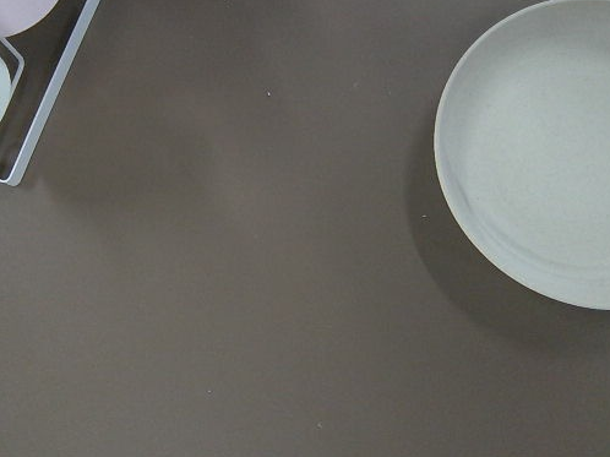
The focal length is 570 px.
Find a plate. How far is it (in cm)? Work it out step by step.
Location: (540, 136)
Endpoints: (540, 4), (540, 292)
Size in pixels = 292 − 4 = 288 px
Actual size ≈ 18.7 cm
Depth = focal length × actual size / size in pixels = 570 × 18.7 / 288 = 37.0 cm
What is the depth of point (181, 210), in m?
0.391
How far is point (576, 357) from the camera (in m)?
0.360
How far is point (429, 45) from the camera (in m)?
0.397
